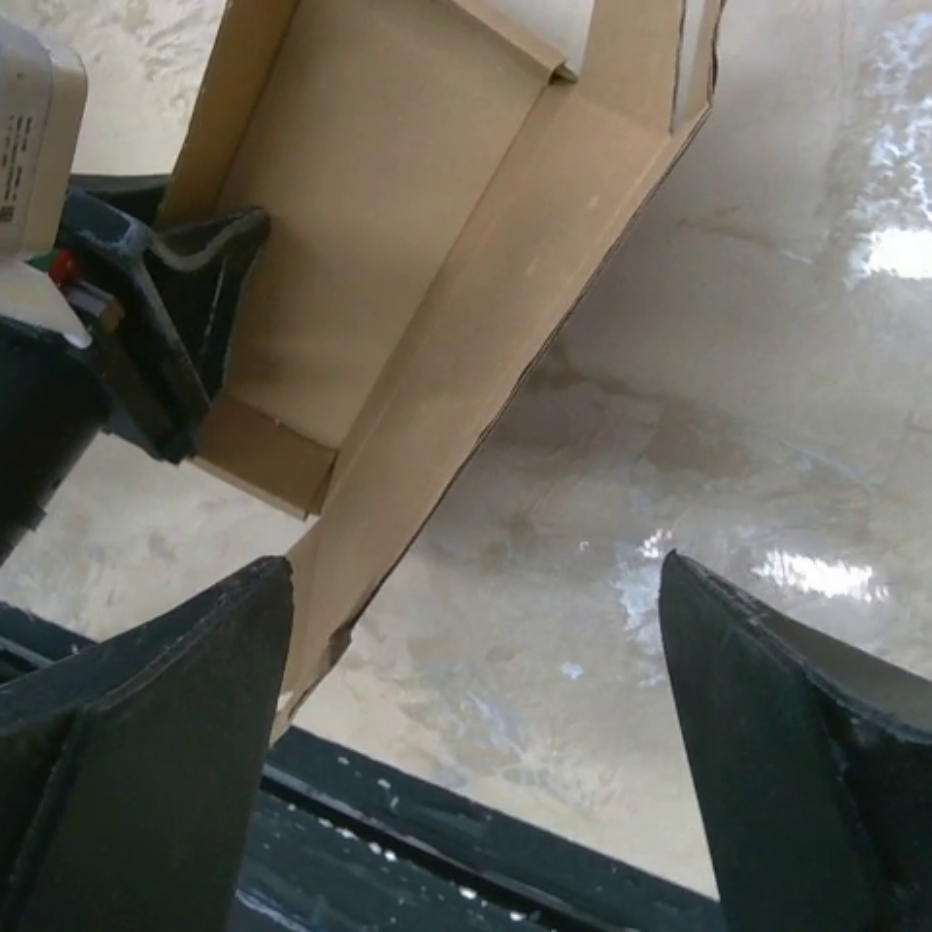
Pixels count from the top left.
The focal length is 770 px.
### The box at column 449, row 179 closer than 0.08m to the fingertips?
No.

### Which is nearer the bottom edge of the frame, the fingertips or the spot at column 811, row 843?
The spot at column 811, row 843.

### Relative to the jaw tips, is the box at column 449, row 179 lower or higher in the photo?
Higher.

